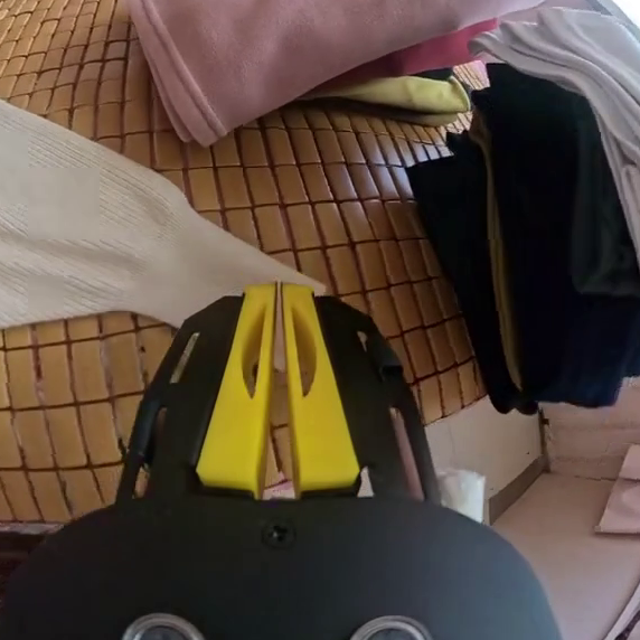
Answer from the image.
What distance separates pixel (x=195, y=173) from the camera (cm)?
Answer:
approx. 21.7 cm
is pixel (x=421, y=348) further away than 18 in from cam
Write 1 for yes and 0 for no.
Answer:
0
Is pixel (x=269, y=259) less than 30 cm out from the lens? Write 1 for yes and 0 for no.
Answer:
1
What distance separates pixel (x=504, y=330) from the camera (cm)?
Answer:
approx. 22.7 cm
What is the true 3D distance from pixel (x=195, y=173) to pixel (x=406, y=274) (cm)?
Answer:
approx. 19.9 cm
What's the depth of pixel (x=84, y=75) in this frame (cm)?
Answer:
approx. 18.7 cm
